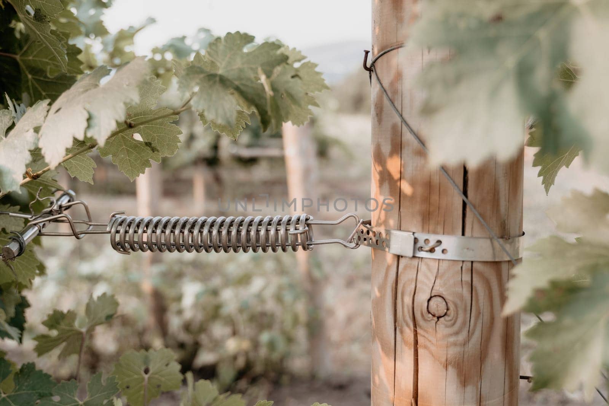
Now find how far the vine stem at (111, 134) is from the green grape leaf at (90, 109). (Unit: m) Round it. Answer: I'd say 0.09 m.
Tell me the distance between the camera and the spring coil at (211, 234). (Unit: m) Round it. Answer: That's 0.46 m.
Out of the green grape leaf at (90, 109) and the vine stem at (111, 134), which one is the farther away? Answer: It's the vine stem.
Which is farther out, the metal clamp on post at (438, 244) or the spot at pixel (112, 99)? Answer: The metal clamp on post at (438, 244), by depth.
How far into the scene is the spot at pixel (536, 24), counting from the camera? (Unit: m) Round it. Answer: The depth is 0.28 m.
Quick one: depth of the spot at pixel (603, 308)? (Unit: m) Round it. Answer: About 0.29 m from the camera.
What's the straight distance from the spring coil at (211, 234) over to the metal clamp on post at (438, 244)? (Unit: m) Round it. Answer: 0.17 m or so.
